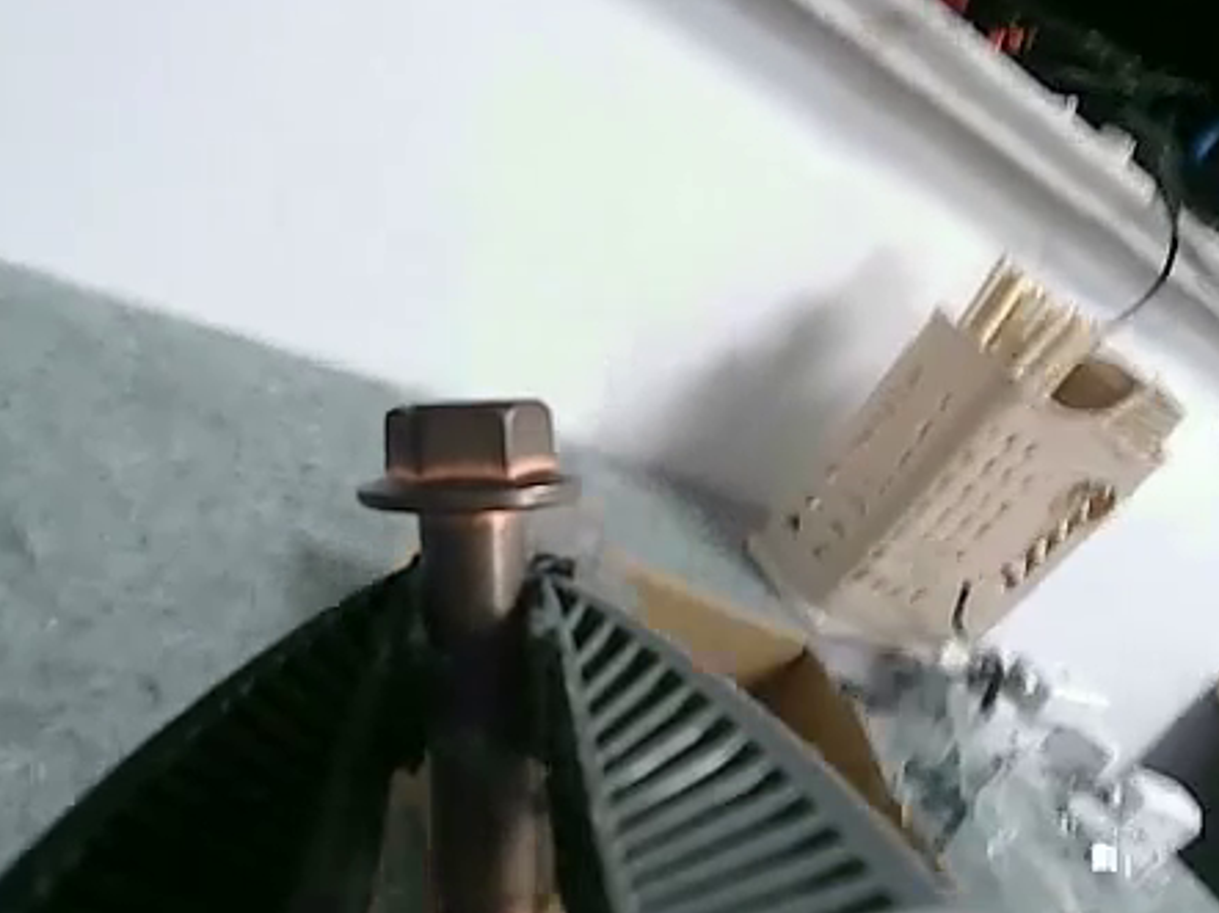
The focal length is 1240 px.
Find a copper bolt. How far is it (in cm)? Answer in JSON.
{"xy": [470, 464], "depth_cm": 13.0}
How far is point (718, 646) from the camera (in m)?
0.45
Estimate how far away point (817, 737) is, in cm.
43.5
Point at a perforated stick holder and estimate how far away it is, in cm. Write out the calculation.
Position in the image: (1002, 437)
Opposite edges: (834, 630), (1093, 337)
Size in pixels = √((1093 - 834)² + (630 - 337)²) = 391 px
True size ≈ 19.7 cm
Depth = focal length × true size / size in pixels = 1240 × 19.7 / 391 = 62.5 cm
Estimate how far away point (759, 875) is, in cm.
8.5
